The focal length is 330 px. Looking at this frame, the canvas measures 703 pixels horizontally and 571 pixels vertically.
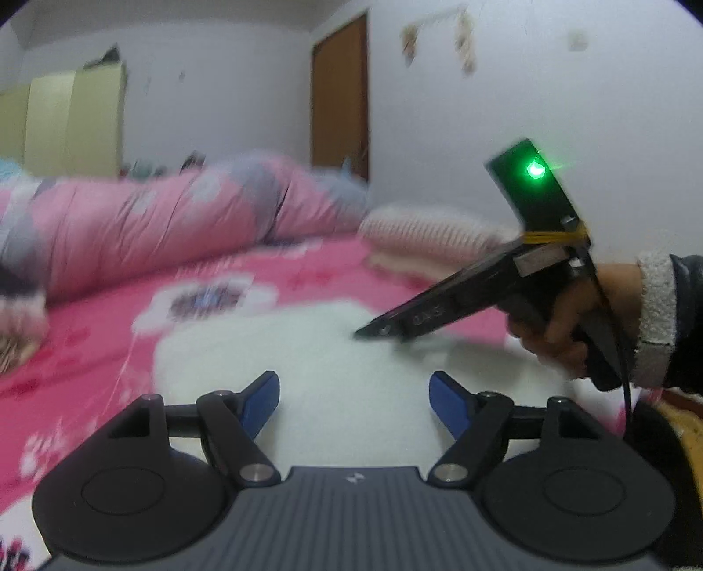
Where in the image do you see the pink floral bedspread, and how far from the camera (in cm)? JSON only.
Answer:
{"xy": [88, 334], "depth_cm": 37.3}

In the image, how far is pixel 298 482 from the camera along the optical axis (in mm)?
58

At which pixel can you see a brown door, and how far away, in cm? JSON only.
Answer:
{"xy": [341, 92], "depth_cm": 203.9}

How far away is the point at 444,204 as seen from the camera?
1603 mm

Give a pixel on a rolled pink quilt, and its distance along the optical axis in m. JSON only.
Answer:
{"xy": [154, 229], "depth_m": 0.571}

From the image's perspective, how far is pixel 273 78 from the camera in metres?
2.195

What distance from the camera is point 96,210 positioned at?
0.479 meters

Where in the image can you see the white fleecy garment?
(334, 352)

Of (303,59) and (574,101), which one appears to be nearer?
(574,101)

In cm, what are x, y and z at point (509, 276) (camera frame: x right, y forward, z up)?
(8.8, 17.2, 1.5)

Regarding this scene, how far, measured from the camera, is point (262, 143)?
234.1cm

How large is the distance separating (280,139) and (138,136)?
1.155m

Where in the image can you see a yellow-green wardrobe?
(70,123)

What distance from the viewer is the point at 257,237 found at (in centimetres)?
81.3

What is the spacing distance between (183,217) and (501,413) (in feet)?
2.307

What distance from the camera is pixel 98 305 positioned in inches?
18.51

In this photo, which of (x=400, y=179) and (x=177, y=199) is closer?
(x=177, y=199)

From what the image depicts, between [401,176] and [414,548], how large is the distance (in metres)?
1.950

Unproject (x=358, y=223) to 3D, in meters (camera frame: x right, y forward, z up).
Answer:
(0.012, 1.020, 0.249)

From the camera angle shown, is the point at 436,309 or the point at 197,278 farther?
the point at 197,278

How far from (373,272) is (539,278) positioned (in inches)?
18.73

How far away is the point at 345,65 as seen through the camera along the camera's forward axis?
6.300 ft
